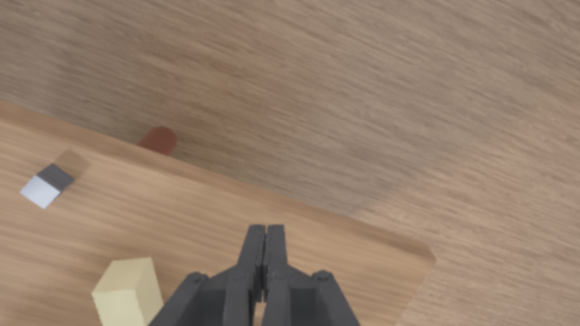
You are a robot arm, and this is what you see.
Operator: Figure out if the end effector must move up or down in its own image frame to point at the block @ (128, 299).
Robot: Down.
Operator: Relative to the gripper, how far over to the left or right is the block @ (47, 186)? Round it.
Robot: Left 17 centimeters.
Operator: Give the straight-line distance between pixel (103, 156) and the tool tip. Round it.
Robot: 19 centimeters.
Operator: Looking at the gripper, is the block @ (128, 299) off to its left or its right?
Robot: Left.
Operator: Hey, is pixel (72, 235) within 10 centimeters of your fingertips right now?
Robot: No.
